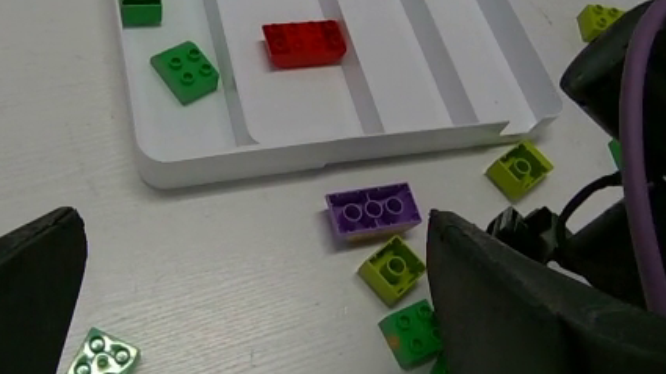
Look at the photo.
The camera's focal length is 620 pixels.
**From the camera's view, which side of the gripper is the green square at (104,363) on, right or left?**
left

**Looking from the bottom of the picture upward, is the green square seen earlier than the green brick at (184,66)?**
yes

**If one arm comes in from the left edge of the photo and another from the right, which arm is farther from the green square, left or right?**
right

